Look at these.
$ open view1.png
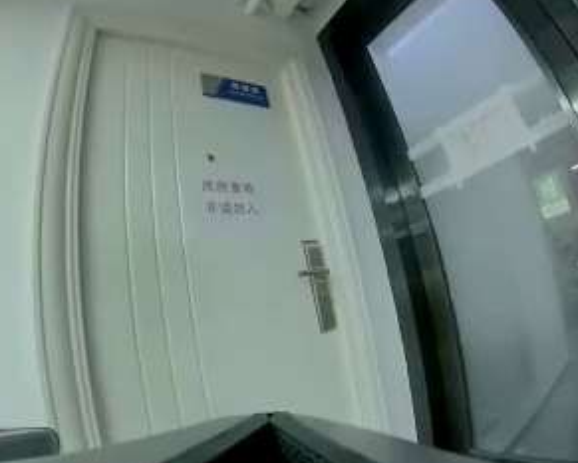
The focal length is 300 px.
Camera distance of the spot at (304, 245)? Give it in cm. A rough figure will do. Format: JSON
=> {"estimate_cm": 107}
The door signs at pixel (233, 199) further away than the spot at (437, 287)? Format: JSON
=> {"estimate": false}
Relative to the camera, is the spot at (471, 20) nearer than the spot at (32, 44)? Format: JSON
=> {"estimate": false}
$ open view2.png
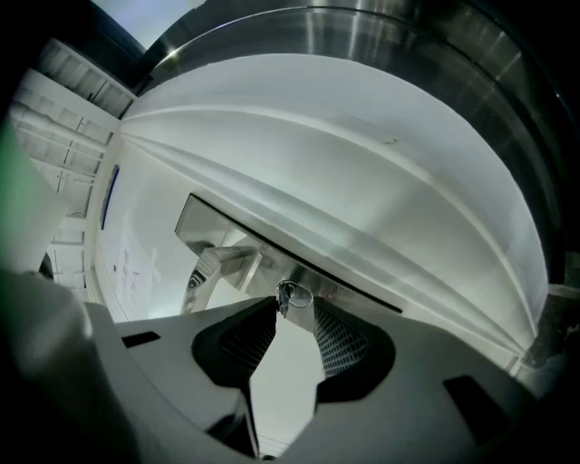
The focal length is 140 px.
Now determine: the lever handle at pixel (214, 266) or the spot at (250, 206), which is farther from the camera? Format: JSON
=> {"estimate": "spot at (250, 206)"}
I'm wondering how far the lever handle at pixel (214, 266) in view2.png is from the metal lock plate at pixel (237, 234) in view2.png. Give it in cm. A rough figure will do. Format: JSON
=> {"estimate_cm": 5}
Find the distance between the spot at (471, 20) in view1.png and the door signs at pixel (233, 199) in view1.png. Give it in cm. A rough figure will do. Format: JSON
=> {"estimate_cm": 117}
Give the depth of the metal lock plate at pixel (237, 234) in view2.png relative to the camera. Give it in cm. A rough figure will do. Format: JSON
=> {"estimate_cm": 15}
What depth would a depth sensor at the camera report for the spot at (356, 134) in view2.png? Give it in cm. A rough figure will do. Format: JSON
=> {"estimate_cm": 9}
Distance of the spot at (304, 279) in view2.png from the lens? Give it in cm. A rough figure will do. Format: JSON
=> {"estimate_cm": 14}
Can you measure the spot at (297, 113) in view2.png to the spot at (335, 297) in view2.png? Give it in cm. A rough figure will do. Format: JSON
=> {"estimate_cm": 19}
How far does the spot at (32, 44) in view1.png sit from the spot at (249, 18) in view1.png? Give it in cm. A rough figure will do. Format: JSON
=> {"estimate_cm": 98}
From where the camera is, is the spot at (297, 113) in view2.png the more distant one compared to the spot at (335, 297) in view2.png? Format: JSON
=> {"estimate": false}
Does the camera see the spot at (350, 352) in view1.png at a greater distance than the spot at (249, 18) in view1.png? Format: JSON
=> {"estimate": false}
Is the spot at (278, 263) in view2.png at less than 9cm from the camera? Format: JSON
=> {"estimate": false}
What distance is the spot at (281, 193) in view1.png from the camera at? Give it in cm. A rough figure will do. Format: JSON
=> {"estimate_cm": 109}
